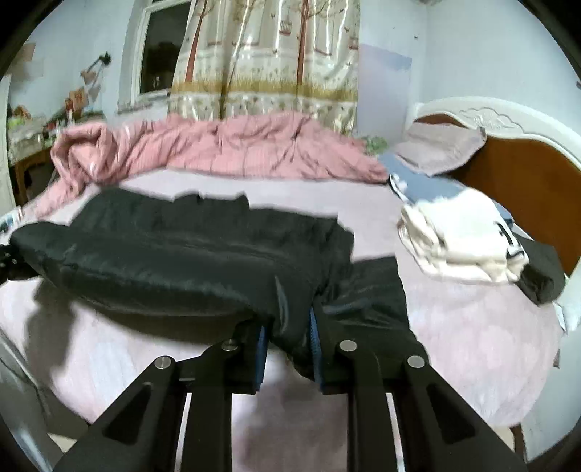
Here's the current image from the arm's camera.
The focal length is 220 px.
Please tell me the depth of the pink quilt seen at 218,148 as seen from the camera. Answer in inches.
Depth: 30 inches.
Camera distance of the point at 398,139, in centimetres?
Around 135 centimetres.
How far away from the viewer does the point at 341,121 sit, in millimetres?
The point at 341,121 sits about 1275 millimetres away.
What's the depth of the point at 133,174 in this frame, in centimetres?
The point at 133,174 sits about 67 centimetres away.
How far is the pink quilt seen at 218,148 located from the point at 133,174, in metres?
About 0.35 metres, straight-line.
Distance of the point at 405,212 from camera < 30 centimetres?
no
